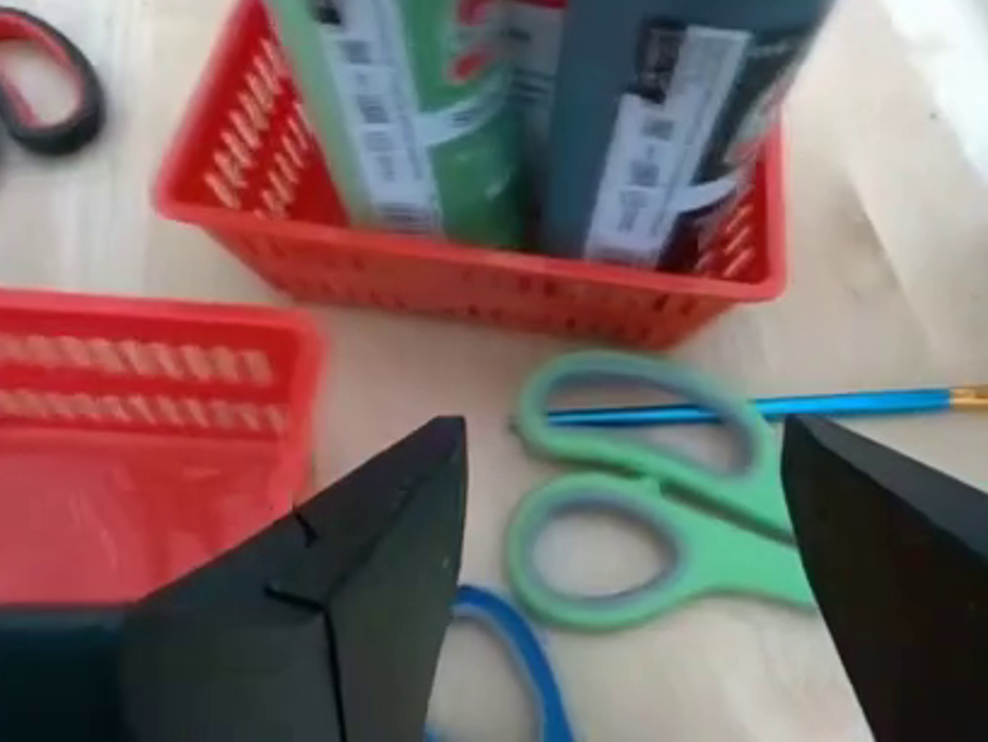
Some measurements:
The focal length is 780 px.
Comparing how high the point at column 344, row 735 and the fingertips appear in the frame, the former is lower.
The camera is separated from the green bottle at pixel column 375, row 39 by 14.8 centimetres.
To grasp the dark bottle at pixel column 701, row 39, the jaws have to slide right.
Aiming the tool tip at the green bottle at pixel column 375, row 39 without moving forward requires 4.3 centimetres to the left and 5.2 centimetres up.
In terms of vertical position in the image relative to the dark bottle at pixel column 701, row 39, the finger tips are further down.
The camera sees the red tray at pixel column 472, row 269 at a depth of 18.9 centimetres.
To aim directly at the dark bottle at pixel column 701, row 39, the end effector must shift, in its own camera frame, up.
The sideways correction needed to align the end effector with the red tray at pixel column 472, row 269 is 2.9 centimetres to the left.
